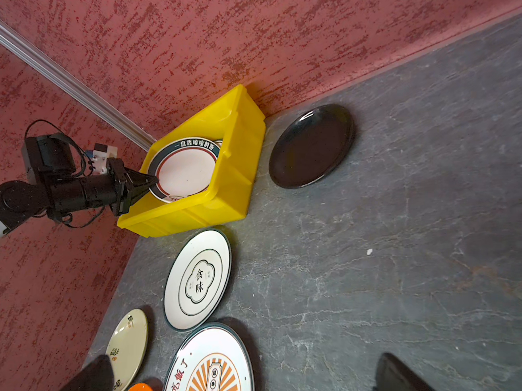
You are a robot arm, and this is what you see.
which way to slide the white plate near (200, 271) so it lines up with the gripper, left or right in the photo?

right

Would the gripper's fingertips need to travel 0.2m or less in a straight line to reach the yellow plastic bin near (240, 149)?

No.

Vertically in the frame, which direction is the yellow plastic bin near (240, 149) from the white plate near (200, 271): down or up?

up

